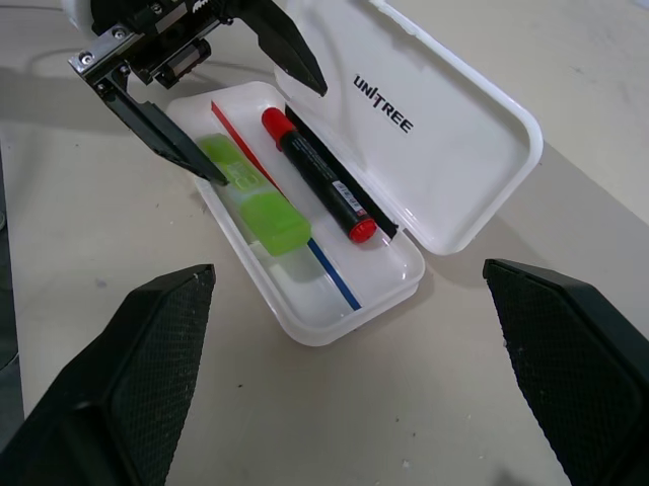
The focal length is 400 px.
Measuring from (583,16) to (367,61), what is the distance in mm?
414

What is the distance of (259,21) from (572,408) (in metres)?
0.226

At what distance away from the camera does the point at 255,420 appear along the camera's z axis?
0.572ft

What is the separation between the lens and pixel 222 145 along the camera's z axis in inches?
10.05

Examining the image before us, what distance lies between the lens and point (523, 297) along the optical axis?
8.5 centimetres

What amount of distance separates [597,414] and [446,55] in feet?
0.576

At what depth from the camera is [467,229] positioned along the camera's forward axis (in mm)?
203

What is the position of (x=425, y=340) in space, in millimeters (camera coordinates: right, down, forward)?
(54, 51, 207)

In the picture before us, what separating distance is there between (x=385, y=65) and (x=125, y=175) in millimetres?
174

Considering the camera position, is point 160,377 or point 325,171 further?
point 325,171

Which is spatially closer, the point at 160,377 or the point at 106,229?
the point at 160,377

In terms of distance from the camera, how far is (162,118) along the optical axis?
19.9 centimetres

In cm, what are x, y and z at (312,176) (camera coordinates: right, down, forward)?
(-0.4, -4.1, 24.9)

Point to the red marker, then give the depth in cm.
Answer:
(315, 174), 24.8 cm

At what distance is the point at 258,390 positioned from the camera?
0.599 ft

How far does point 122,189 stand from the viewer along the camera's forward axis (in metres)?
0.248

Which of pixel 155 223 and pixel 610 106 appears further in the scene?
pixel 610 106

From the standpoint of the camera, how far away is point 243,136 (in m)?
0.280
